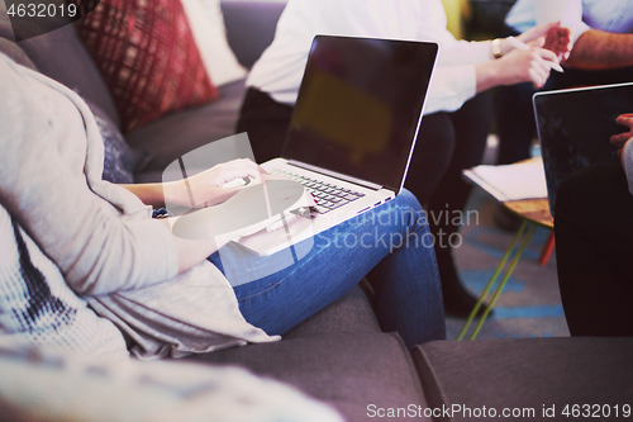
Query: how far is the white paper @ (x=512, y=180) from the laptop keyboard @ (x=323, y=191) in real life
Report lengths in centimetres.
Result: ~58.1 cm
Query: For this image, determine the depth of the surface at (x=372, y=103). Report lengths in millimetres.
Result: ~1093 mm
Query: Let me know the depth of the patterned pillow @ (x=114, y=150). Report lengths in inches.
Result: ~47.4 in
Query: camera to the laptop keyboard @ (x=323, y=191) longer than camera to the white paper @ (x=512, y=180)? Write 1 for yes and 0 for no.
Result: 0
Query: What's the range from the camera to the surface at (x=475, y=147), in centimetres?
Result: ~157.3 cm
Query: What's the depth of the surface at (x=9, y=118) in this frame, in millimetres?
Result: ~606 mm
